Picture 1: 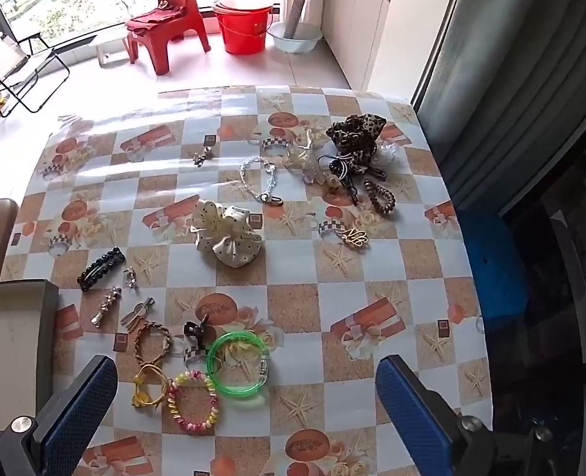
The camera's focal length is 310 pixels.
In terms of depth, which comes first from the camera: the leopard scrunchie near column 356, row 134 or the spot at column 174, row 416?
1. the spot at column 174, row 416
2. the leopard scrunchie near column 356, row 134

1. the spot at column 174, row 416

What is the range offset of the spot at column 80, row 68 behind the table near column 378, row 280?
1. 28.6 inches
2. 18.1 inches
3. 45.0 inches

3. 45.0 inches

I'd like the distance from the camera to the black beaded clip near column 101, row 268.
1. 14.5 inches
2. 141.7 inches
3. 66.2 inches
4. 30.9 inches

1. 14.5 inches

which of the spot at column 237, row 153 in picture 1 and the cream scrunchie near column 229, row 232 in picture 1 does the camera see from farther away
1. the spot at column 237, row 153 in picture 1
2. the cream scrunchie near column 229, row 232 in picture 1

1. the spot at column 237, row 153 in picture 1

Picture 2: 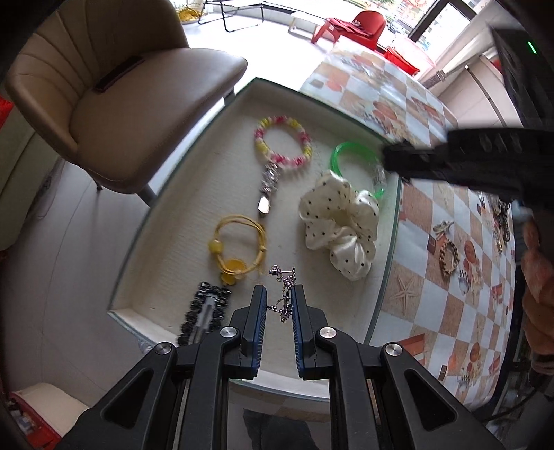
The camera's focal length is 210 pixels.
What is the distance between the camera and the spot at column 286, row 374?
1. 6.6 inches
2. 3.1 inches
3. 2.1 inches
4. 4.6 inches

1. 6.6 inches

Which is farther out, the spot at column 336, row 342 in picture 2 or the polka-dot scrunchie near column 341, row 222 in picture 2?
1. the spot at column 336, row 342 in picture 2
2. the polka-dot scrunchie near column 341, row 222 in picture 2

2. the polka-dot scrunchie near column 341, row 222 in picture 2

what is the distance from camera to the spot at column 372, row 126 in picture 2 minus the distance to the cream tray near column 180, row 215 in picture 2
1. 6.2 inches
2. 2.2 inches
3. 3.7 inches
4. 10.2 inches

3. 3.7 inches

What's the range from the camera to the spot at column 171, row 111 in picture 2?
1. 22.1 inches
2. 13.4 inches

2. 13.4 inches

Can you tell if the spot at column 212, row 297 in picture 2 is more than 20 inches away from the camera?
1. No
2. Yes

1. No

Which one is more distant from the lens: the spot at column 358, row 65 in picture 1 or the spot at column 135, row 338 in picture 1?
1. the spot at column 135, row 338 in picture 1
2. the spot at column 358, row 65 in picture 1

2. the spot at column 358, row 65 in picture 1

